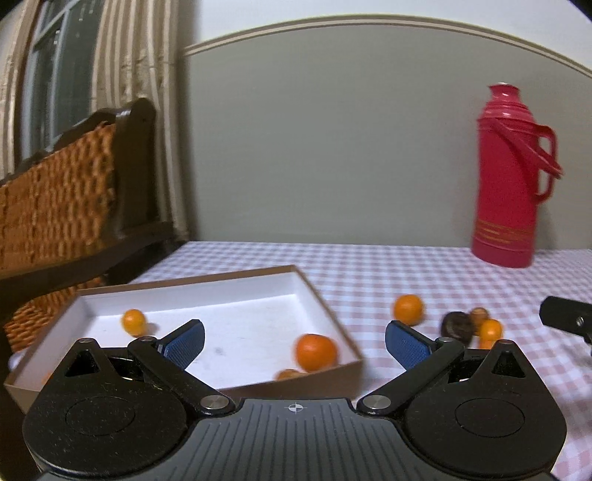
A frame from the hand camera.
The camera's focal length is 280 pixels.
Q: What distance is the spot at <410, 336> from the camera at? Tell me briefly.
A: About 0.112 m from the camera.
Q: Estimate the camera's range to the shallow white box @ <326, 311>. Tell me briefly.
A: Depth: 0.271 m.
Q: Next: the spot at <451, 180> or the spot at <194, 157>, which is closer to the camera? Answer in a sentence.
A: It's the spot at <451, 180>.
Q: I want to know how far the checked desk @ <407, 266> is from the spot at <212, 404>. Tell me briefly.
A: About 0.464 m, straight-line.
Q: Between the small orange @ <133, 321> and the checked desk @ <407, 266>, which is nearer the lens? Answer in a sentence.
A: The nearer one is the small orange.
Q: Which is farther out, the spot at <212, 404> or the spot at <108, 206>? Answer in a sentence.
A: The spot at <108, 206>, it's more distant.
